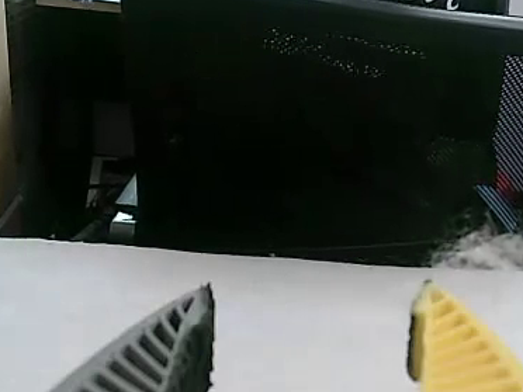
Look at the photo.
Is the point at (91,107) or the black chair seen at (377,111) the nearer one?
The black chair seen at (377,111).

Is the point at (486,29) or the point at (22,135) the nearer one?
The point at (486,29).

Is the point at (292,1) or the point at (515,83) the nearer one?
The point at (292,1).

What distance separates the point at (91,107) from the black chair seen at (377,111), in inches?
60.6 inches.

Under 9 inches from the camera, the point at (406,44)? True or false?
False.

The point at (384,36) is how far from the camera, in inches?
18.4 inches.

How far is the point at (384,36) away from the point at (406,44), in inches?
1.1 inches.

